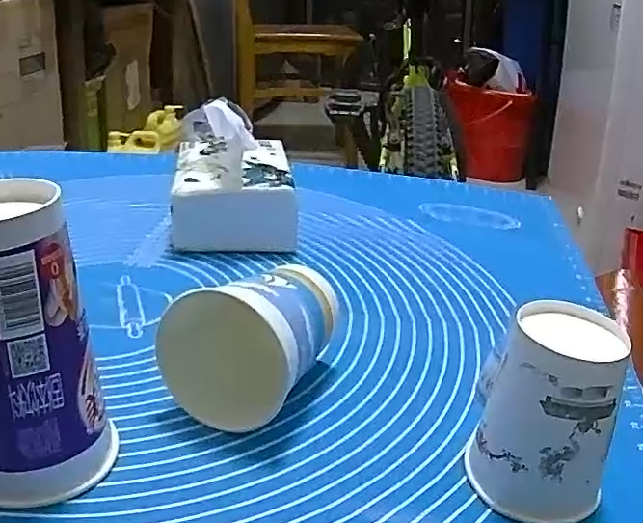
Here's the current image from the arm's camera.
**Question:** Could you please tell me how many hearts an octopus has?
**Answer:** An octopus has three hearts.

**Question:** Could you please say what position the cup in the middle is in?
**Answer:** Lying on its side

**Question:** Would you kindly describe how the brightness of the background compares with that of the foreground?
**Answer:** The foreground is fairly well lit, while parts of the background are darker.

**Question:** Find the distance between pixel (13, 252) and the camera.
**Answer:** 9.8 inches

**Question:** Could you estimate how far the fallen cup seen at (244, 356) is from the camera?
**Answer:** 12.6 inches

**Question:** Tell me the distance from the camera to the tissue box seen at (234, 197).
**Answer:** 20.1 inches

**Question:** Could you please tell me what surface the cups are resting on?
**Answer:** A blue mat with white circles

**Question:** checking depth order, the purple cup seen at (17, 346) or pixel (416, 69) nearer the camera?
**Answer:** the purple cup seen at (17, 346)

